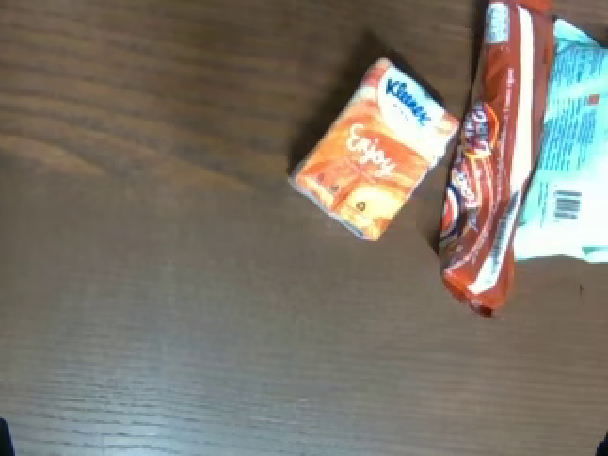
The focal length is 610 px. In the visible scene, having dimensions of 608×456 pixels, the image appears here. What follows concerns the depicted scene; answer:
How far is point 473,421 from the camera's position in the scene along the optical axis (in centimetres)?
32.0

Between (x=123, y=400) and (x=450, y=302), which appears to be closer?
(x=123, y=400)

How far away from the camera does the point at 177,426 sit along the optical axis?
0.302 m

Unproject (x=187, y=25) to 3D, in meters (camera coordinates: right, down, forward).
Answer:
(-0.059, -0.102, 0.310)

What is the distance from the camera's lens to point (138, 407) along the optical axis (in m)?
0.300

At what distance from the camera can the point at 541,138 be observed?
0.302m

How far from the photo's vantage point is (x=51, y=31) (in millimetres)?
302

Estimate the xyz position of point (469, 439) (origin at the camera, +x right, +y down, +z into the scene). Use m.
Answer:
(0.087, 0.112, 0.320)

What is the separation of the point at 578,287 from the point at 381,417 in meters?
0.128

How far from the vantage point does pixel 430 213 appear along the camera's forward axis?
0.322 m

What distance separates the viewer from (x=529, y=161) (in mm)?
299

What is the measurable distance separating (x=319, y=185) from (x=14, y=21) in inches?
6.73

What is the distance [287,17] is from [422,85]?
0.079 m

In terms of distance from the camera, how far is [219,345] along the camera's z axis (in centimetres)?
30.6

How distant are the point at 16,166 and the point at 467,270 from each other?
0.740 ft

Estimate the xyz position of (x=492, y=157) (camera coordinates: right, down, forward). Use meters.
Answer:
(0.093, -0.035, 0.302)

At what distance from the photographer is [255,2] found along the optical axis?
0.315 meters

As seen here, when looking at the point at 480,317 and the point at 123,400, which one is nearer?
the point at 123,400

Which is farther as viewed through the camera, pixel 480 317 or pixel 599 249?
pixel 480 317

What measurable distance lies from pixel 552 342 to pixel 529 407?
37 millimetres

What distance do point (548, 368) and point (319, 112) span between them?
7.21 inches
